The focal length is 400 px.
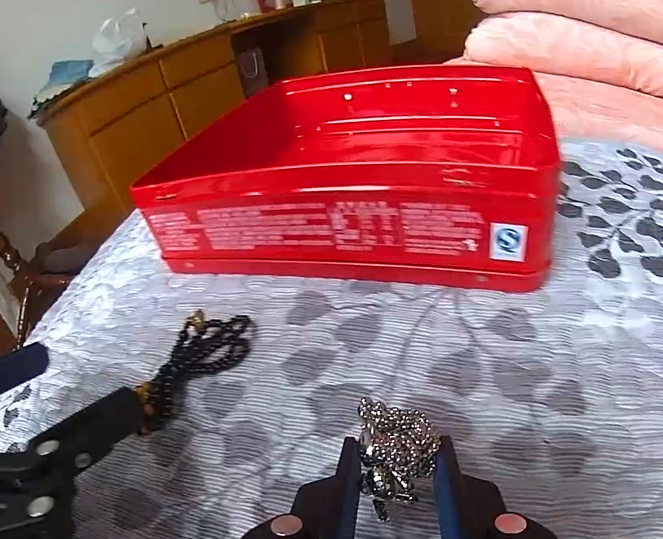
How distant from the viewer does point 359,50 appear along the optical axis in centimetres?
235.7

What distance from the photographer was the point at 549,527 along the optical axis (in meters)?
0.098

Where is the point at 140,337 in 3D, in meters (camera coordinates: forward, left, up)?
(0.229, 0.120, -0.037)

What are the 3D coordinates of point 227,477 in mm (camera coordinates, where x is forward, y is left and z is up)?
(143, 45, -81)

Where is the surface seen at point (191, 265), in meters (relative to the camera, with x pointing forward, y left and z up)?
(0.259, 0.094, 0.006)

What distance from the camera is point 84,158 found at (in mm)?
1351

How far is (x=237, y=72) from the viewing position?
1698mm

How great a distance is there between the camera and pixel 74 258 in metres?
1.411

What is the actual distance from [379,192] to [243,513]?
144mm

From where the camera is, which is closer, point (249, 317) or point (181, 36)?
point (249, 317)

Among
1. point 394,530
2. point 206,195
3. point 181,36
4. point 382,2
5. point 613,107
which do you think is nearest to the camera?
point 394,530

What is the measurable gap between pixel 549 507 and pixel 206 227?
0.220 m

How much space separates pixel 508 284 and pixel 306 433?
117 mm

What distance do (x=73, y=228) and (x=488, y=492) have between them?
204.7 cm

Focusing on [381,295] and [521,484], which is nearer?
[521,484]

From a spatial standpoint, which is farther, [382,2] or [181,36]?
[382,2]

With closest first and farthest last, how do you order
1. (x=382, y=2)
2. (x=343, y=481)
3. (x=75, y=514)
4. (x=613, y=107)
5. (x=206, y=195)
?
(x=343, y=481)
(x=75, y=514)
(x=206, y=195)
(x=613, y=107)
(x=382, y=2)

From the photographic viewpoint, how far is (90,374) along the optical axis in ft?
0.705

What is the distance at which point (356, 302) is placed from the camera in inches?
8.02

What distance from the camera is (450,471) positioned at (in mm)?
87

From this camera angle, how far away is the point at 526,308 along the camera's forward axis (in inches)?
6.92

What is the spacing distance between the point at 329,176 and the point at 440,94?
22.9cm

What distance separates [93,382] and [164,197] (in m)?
0.117
